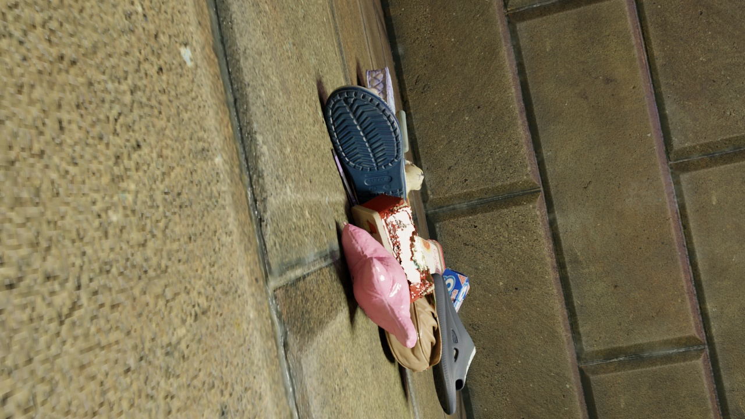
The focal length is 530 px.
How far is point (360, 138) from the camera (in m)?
0.815
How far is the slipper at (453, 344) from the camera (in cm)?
101.8
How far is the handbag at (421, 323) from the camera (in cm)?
95.6
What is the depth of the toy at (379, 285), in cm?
73.9
